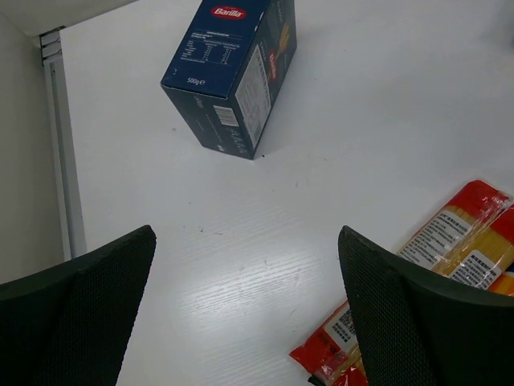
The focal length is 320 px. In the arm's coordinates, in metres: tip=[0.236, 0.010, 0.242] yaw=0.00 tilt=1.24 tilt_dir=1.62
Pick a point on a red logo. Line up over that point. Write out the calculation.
Red logo: pixel (223, 12)
Spot straight below the gripper: (280, 279)
Error right in the image: about -0.046 m
Error up in the image: about 0.260 m
Image right, in the arm's axes = (cos(yaw), sin(yaw)) = (cos(0.00), sin(0.00)) = (1.000, 0.000)
Image up, in the arm's axes = (-sin(yaw), cos(yaw)) = (0.000, 1.000)
Move = error right * image right + error up * image up = -0.046 * (1.000, 0.000) + 0.260 * (0.000, 1.000) = (-0.046, 0.260) m
Goal = tip + move = (0.236, 0.010) + (-0.046, 0.260) = (0.190, 0.270) m
Distance to move = sqrt((-0.046)^2 + 0.260^2) = 0.264 m
Already lined up (within 0.02 m)? 0.264 >= 0.02, so no
